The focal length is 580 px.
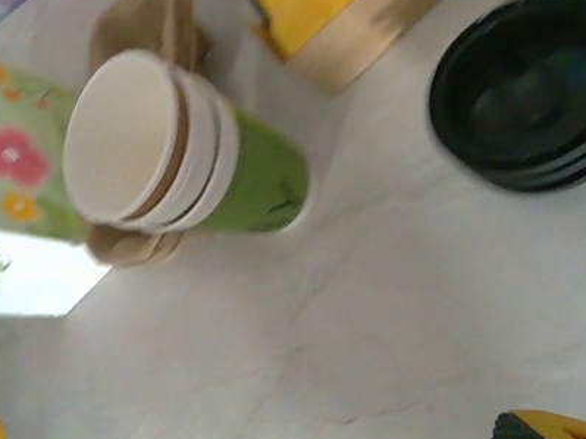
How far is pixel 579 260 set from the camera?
11.42 inches

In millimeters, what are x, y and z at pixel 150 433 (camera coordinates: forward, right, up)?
(444, -112, -169)

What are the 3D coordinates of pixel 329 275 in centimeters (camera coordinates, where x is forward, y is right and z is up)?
(37.0, 2.3, -3.6)

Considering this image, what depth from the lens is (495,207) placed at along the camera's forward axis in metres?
0.317

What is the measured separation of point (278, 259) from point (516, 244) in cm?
15.3

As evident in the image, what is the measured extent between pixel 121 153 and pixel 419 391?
0.207 metres

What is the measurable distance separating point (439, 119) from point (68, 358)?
0.404m

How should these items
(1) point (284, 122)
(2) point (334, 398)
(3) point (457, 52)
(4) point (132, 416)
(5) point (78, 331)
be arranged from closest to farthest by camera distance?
1. (3) point (457, 52)
2. (2) point (334, 398)
3. (1) point (284, 122)
4. (4) point (132, 416)
5. (5) point (78, 331)

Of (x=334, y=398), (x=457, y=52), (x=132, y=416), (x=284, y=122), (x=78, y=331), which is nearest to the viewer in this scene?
(x=457, y=52)

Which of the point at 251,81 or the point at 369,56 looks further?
the point at 251,81

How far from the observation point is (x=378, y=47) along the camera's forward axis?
14.25 inches

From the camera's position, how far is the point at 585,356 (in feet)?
0.928

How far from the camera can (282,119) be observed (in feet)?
1.346

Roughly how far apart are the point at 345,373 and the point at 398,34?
0.686 ft

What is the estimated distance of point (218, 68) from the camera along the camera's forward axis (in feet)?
1.500

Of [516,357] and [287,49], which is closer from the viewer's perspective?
[516,357]

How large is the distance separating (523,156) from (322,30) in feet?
0.442

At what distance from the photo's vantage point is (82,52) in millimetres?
580

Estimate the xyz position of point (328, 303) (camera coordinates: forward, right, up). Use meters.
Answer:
(0.368, 0.022, -0.053)

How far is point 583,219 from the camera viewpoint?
29.2cm

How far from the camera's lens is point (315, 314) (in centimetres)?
37.2

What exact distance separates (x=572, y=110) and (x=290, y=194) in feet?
0.503

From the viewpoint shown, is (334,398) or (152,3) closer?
(334,398)
